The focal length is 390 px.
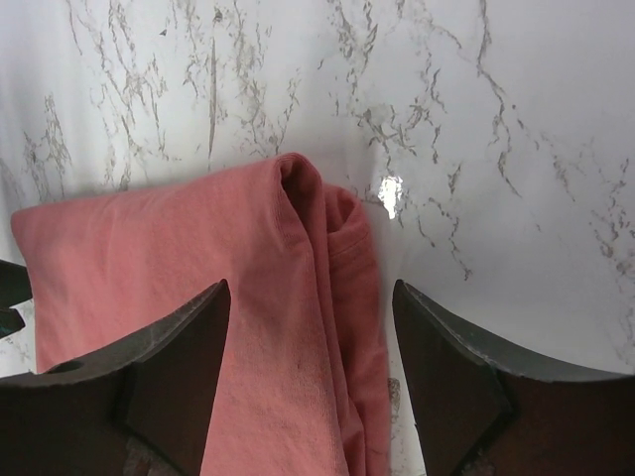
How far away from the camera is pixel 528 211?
12.4 cm

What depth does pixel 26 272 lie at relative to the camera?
29.7cm

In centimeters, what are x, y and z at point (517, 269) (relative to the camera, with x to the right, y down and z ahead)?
(6.8, 1.0, 12.9)

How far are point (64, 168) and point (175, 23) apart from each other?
0.14 meters

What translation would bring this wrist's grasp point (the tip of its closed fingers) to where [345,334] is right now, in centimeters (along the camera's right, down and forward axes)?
(1.4, 1.7, 0.5)

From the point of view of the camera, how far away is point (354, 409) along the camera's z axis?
158 mm

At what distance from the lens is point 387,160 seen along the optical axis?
0.476 ft

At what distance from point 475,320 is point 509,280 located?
0.064 ft

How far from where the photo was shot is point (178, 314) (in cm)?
11.0

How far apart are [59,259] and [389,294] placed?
20.2cm

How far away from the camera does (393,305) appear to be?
15.4 cm

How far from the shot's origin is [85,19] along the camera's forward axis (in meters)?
0.22

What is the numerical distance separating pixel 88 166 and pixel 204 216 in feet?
0.48

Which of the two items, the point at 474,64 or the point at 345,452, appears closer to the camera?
the point at 474,64

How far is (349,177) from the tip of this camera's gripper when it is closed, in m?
0.05

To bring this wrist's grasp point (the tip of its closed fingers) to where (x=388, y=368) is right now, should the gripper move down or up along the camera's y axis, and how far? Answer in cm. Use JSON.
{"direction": "down", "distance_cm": 3.4}

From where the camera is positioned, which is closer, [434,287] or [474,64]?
[474,64]

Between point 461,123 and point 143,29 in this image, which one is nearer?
point 461,123

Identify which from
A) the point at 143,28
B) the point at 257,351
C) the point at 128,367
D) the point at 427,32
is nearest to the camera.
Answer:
the point at 128,367

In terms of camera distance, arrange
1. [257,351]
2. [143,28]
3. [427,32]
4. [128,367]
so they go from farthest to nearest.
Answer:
[143,28]
[257,351]
[427,32]
[128,367]

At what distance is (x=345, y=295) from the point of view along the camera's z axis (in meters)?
0.15

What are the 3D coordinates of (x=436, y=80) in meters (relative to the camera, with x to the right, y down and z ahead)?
(0.041, -0.053, 0.130)

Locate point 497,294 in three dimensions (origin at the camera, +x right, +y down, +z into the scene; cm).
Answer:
(6.3, 1.9, 13.4)

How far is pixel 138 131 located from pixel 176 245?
0.09 metres

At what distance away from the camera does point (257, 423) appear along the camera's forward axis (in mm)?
158

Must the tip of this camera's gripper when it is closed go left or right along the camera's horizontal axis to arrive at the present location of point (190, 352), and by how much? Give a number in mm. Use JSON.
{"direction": "left", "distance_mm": 31}

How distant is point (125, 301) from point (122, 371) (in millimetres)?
141
